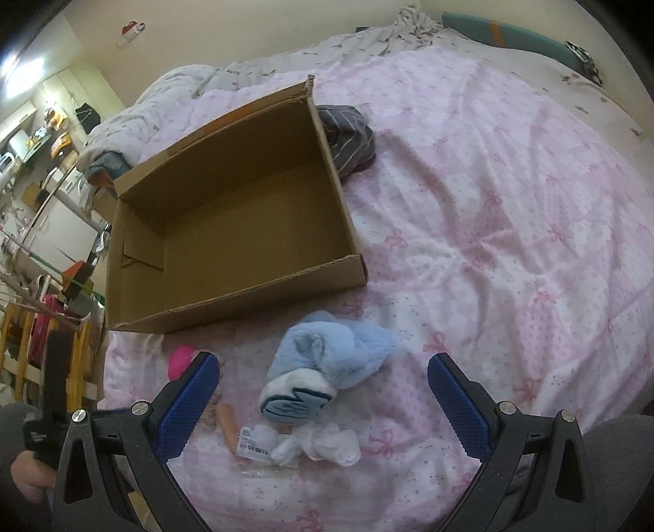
[request] Distance of the spot at (323, 360) relative to pixel (448, 394), in mm? Answer in a sentence.
[reply] They're about 82 millimetres apart.
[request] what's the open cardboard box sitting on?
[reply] the bed
[request] What's the depth to the spot at (323, 360), in mm? Answer in a sentence.
[reply] I'd say 149 millimetres.
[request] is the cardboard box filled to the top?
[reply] no, it looks empty
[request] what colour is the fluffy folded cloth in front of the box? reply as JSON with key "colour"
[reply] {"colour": "light blue"}
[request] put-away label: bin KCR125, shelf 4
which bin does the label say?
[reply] KCR125
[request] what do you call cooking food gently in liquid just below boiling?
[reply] simmering
